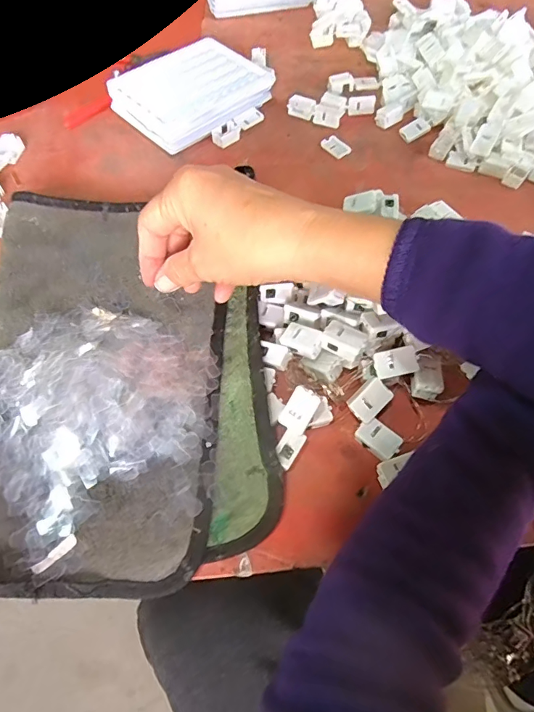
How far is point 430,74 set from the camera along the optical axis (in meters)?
0.447

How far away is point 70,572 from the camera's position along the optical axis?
0.829 ft

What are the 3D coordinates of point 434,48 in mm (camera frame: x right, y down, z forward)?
(165, -303, 445)

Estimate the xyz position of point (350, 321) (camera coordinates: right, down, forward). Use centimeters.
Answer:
(5.5, -2.3, 29.7)

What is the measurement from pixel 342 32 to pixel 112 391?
1.607 feet

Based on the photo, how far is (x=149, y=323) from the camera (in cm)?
32.6

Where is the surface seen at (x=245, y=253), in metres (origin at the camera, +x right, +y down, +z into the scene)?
(-0.011, -0.053, 0.234)

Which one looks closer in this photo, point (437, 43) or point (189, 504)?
point (189, 504)

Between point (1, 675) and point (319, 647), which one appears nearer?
point (319, 647)

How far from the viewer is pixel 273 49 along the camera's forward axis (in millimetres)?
526

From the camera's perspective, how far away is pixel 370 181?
1.360 ft

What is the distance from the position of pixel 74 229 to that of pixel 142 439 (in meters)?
0.193

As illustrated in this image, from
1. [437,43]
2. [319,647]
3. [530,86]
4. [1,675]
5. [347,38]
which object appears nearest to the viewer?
[319,647]

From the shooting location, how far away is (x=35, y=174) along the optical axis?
0.420 metres

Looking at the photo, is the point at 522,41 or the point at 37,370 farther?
the point at 522,41

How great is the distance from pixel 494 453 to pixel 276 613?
0.176 metres

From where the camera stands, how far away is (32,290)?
340 mm

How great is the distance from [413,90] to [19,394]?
0.457 meters

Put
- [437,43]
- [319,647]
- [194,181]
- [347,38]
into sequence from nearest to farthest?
[319,647] → [194,181] → [437,43] → [347,38]

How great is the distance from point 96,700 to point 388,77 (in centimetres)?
91.0

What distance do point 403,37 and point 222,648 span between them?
562 millimetres

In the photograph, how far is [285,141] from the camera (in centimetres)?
44.5

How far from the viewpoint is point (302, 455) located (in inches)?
11.48
